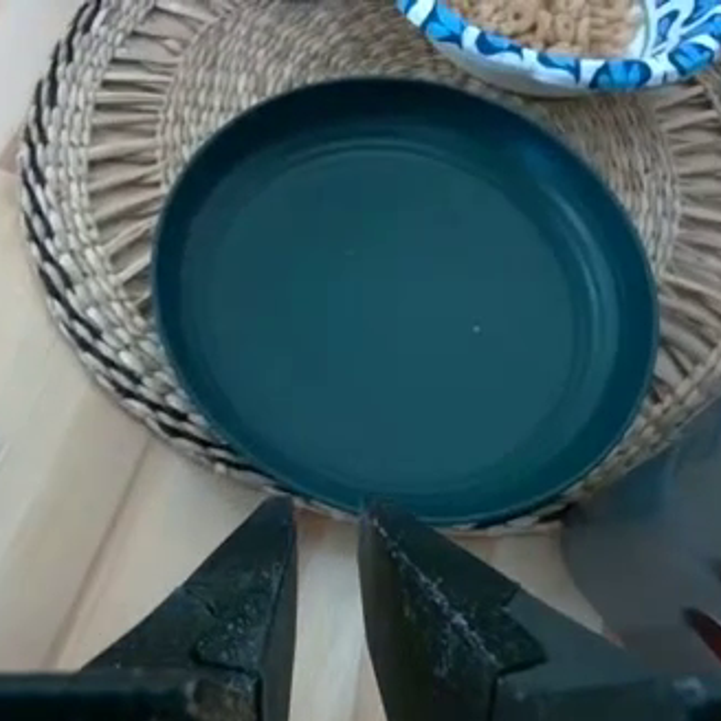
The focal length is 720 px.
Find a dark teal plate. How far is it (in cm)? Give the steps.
Location: (405, 297)
Edges: (155, 260), (655, 338)
Span in the image = sqrt((655 - 155)**2 + (338 - 260)**2) = 506 px
Real span ~ 19.3 cm
Depth = focal length * real span / span in the image = 720 * 19.3 / 506 = 27.5 cm
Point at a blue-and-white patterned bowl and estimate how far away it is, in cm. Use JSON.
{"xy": [675, 51], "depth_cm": 31.3}
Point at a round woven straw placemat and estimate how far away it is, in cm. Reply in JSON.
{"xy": [165, 64], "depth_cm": 35.2}
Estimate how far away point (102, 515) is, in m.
0.268
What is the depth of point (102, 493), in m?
0.271
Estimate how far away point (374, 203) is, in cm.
31.1
